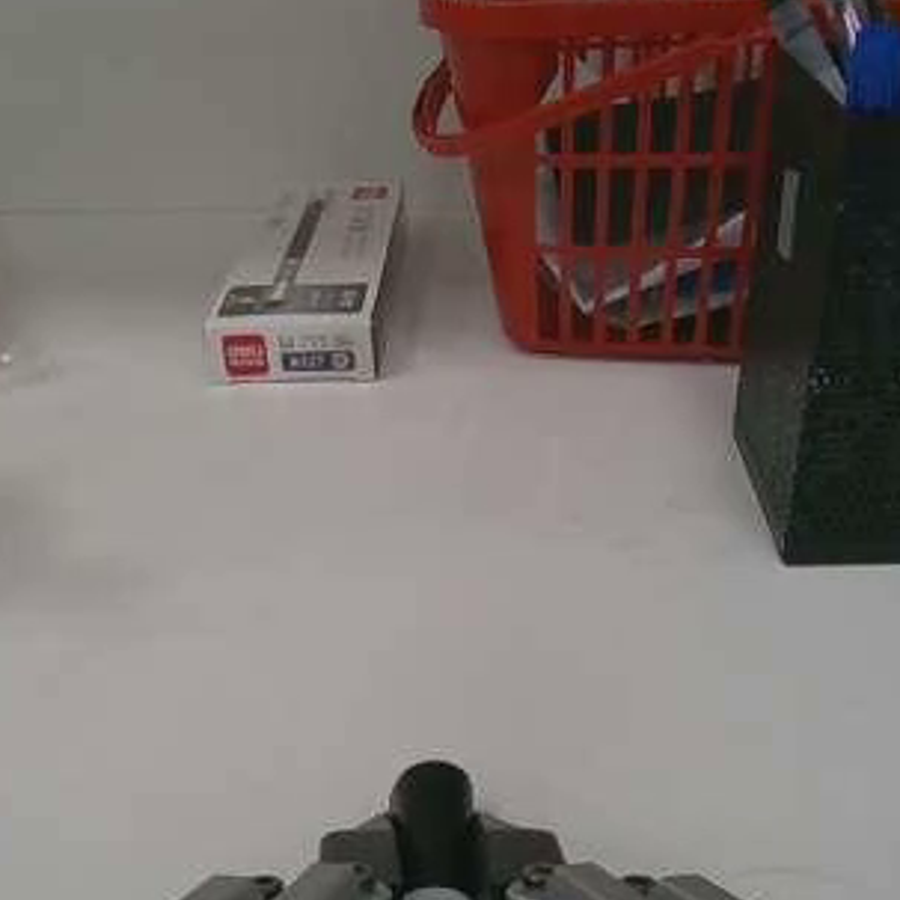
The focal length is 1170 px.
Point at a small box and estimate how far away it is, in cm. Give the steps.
Pixel: (295, 310)
Edge pixels: (224, 282), (384, 282)
Size in pixels = 384 - 224 = 160 px
Actual size ≈ 5.8 cm
Depth = focal length · actual size / size in pixels = 1170 · 5.8 / 160 = 42.4 cm
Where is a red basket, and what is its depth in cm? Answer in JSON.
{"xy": [607, 72], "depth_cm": 32.7}
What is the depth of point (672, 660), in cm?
26.9
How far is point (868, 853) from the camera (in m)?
0.221
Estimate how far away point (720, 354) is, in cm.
38.4
